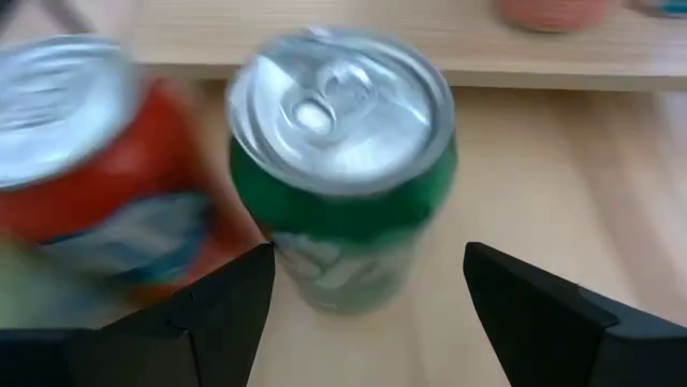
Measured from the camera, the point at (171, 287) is 13.5 centimeters away.
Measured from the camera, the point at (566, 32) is 20.8 centimeters away.
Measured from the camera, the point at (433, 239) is 19.2 centimeters away.
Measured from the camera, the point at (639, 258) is 18.3 centimeters away.
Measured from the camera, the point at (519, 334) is 8.0 centimeters away.
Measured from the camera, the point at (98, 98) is 8.8 centimeters away.
